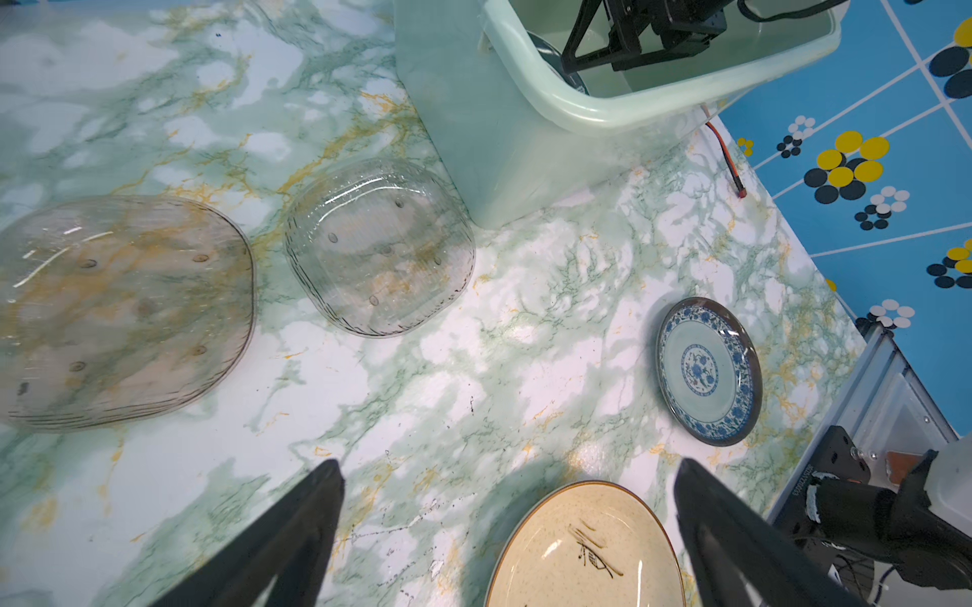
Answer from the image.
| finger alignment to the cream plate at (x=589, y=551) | 0.076 m to the right, 0.239 m down. |
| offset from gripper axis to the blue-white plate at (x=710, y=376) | 0.243 m to the right, 0.180 m down. |
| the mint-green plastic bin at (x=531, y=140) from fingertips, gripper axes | 0.019 m to the right, 0.068 m up, 0.166 m forward. |
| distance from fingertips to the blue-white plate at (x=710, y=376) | 0.391 m. |
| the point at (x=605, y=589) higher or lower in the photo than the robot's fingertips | Lower. |
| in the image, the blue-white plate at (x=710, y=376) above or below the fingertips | Above. |
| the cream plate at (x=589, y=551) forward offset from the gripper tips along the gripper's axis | 0.104 m. |
